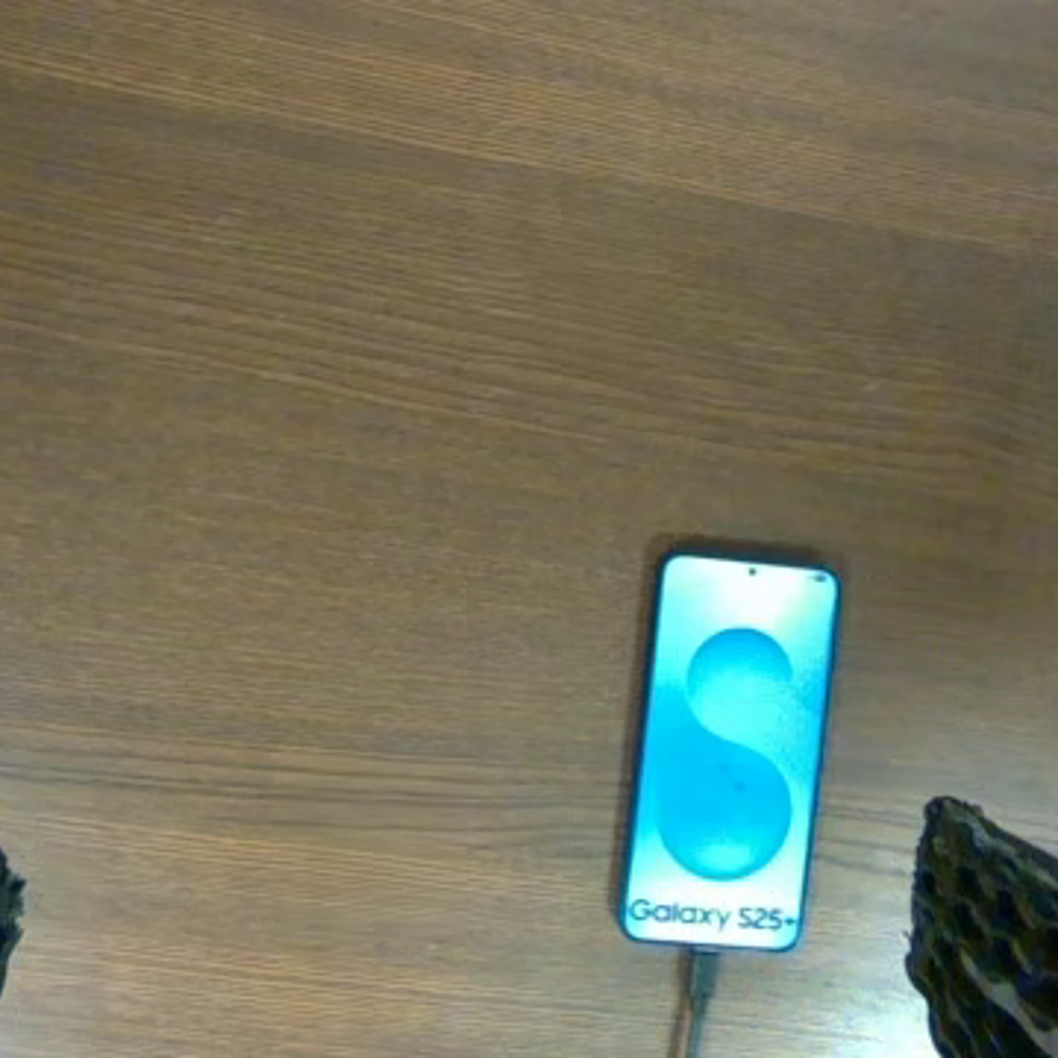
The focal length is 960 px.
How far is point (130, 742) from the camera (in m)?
0.370
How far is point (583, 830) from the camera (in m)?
0.387
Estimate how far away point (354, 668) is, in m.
0.378
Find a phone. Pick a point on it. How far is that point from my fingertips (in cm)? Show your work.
Where the fingertips would meet: pixel (459, 869), depth ≈ 9.5 cm
Phone: pixel (745, 615), depth ≈ 38.3 cm
Ahead = object depth - fingertip depth = 38.3 - 9.5 = 28.8 cm
Right of the fingertips ≈ 11.2 cm
Down from the fingertips ≈ 0.0 cm
Distance = √(ahead² + right² + down²) = √(28.8² + 11.2² + 0.0²) = 30.9 cm
